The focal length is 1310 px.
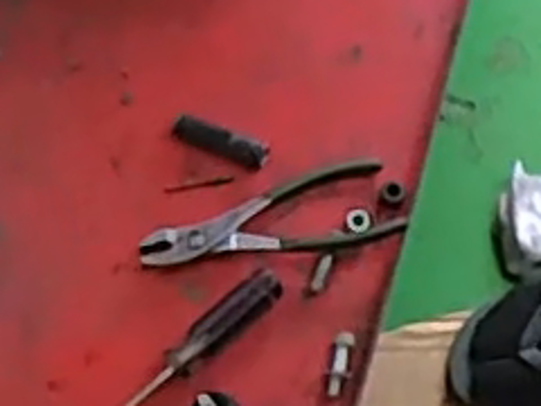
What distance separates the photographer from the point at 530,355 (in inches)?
42.77

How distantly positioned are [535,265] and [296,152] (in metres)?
0.248

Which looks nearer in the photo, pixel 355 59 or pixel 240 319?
pixel 240 319

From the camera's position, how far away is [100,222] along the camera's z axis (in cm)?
102.0

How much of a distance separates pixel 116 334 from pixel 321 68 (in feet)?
0.894

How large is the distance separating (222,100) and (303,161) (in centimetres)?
8.4

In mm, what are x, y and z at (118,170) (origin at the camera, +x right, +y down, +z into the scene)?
(-121, -26, 1040)

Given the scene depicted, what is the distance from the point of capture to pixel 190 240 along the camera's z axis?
3.286 ft

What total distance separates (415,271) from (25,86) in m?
0.375

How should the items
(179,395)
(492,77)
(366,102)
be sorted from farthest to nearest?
(492,77)
(366,102)
(179,395)

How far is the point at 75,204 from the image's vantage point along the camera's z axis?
1028 mm

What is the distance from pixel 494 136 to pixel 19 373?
1.631 ft

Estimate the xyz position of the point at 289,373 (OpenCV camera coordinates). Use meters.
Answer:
(0.014, 0.125, 0.966)

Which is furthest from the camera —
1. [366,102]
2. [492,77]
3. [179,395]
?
[492,77]

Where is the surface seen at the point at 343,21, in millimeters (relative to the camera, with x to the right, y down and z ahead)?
(60, -149, 1074)

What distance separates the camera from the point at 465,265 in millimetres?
1152

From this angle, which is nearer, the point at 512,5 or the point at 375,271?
the point at 375,271

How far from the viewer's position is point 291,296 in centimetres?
99.2

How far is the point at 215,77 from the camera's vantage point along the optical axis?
1.063 meters

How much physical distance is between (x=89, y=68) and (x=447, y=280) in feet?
1.183

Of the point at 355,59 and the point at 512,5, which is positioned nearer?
the point at 355,59

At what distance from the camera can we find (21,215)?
1023 mm

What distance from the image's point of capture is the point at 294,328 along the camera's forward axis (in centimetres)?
98.2
